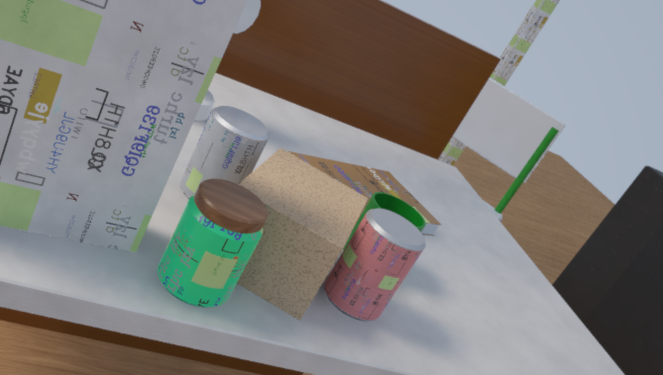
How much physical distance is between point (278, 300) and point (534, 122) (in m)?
1.91

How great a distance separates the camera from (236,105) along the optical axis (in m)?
1.16

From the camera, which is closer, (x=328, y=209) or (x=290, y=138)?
(x=328, y=209)

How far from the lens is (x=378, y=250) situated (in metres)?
0.71

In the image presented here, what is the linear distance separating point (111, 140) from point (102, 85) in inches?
2.08

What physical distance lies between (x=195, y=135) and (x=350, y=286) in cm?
37.1

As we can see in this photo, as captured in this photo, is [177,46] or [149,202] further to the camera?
[149,202]

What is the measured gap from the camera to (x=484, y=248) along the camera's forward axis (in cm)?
114.2

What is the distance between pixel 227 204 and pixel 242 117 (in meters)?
0.22

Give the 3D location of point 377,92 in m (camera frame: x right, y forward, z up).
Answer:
(0.098, 1.464, 0.205)

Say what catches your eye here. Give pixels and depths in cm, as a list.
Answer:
- box (297,231): 66.4 cm
- jar (212,242): 59.5 cm
- can (374,264): 71.9 cm

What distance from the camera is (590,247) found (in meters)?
2.04

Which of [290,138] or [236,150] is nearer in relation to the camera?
[236,150]

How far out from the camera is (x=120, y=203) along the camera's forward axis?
2.035ft

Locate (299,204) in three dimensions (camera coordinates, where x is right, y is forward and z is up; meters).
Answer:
(-0.033, 0.699, -0.018)

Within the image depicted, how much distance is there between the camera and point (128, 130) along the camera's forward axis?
58.4 centimetres

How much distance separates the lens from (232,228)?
593mm

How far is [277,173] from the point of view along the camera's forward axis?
74.0cm
